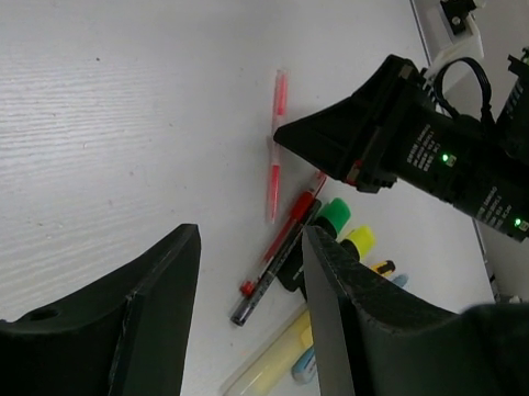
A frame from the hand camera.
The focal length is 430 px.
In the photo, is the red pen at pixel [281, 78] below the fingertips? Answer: no
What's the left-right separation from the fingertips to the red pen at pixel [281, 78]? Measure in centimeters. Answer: 2.1 to the right
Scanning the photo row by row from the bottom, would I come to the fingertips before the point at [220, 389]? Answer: no
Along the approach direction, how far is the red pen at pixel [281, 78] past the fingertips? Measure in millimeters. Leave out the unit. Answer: 255
